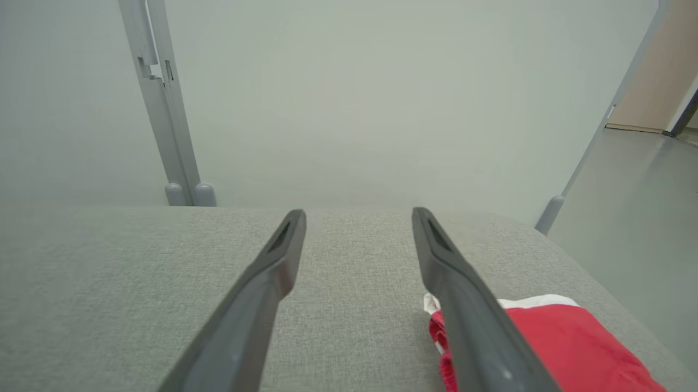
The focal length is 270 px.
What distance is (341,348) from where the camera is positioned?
0.644ft

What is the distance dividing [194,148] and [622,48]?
0.93 metres

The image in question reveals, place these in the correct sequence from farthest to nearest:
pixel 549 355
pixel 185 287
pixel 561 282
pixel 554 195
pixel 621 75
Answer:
pixel 554 195 → pixel 621 75 → pixel 561 282 → pixel 185 287 → pixel 549 355

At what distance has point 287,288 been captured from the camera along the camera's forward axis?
8.4 cm

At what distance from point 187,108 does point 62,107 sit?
9.91 inches

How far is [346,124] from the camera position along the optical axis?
22.77 inches

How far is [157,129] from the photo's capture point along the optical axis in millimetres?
555

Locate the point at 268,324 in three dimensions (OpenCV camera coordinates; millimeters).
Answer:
(-22, 35, 72)

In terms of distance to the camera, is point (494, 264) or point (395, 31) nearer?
point (494, 264)

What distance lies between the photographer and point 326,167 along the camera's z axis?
2.055 ft

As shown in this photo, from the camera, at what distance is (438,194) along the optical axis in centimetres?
68.7

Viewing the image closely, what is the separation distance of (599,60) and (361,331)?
2.383 feet

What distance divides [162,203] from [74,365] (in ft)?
1.83

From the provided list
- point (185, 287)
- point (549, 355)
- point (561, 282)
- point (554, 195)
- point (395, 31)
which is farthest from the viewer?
point (554, 195)

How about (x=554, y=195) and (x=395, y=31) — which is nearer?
(x=395, y=31)

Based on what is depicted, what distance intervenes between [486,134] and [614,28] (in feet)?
1.03

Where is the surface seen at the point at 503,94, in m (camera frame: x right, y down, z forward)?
(0.326, -0.215, 0.567)

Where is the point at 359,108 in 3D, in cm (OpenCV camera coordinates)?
(2.2, -18.3, 56.2)

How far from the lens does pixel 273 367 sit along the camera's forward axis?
18.0 centimetres

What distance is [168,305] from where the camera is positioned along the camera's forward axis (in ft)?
0.69

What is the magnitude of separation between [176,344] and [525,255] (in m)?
0.36

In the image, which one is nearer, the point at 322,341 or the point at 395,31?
the point at 322,341

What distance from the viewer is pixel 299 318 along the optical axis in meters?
0.21
